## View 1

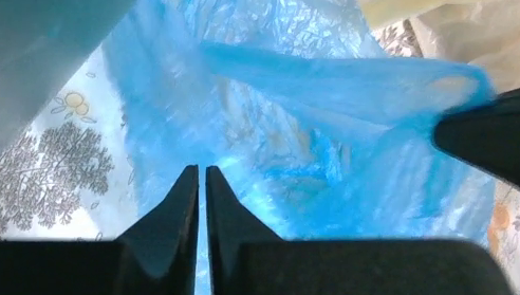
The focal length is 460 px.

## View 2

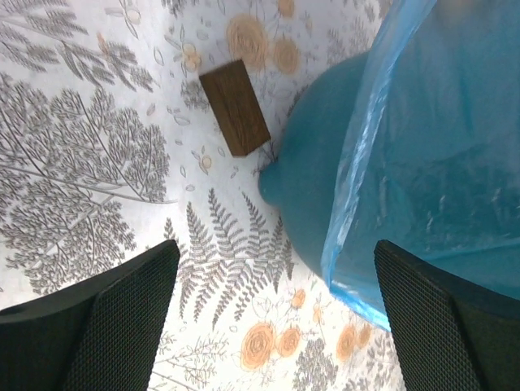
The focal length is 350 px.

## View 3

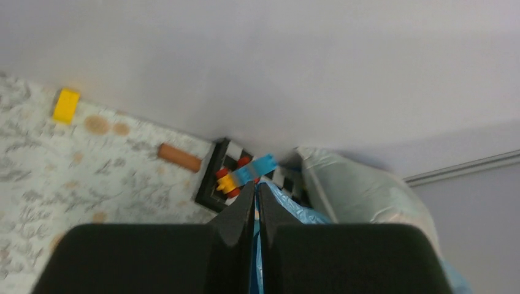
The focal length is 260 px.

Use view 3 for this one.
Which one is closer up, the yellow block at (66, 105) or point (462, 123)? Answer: the yellow block at (66, 105)
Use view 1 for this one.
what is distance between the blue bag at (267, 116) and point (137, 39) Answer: 4.4 inches
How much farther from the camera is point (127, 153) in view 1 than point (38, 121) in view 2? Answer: 4.6 inches
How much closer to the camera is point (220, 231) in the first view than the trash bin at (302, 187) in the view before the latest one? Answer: 6.0 inches
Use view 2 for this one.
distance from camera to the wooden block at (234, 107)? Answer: 9.2 inches
